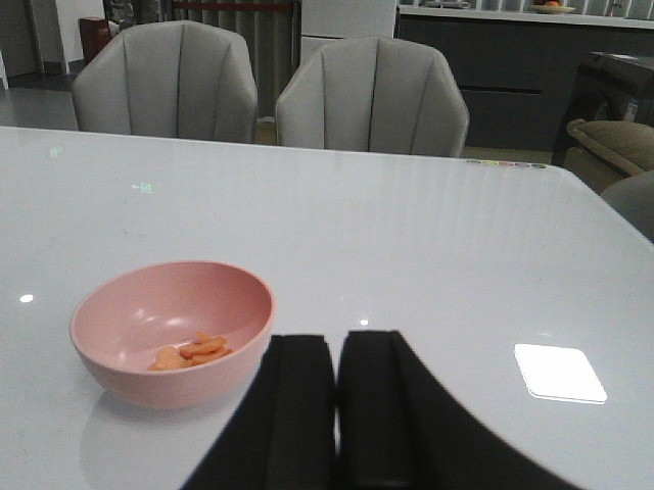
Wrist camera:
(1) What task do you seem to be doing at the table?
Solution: I seem to be putting small food-like pieces into a container or taking them out of it.
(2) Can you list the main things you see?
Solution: Pink bowl, small orange pieces, white table, grey chairs, black gripper fingers, dark counter, cushion
(3) How far away from the viewer does the spot at (191, 351) sit? Use inches. Answer in JSON.
Solution: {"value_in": 14.1}
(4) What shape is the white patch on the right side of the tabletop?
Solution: It is a four-sided shape, like a rectangle.
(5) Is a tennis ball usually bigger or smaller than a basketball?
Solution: A tennis ball is much smaller than a basketball.
